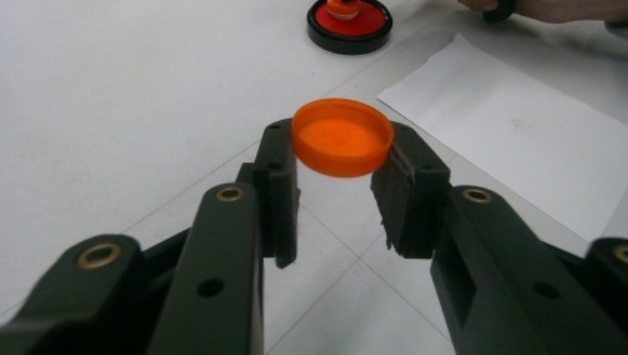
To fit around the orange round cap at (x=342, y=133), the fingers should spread 3.2 cm.
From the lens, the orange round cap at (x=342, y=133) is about 10.7 cm away.
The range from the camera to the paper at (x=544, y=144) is 20.5 cm.
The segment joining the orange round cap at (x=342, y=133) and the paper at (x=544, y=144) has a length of 17.0 cm.
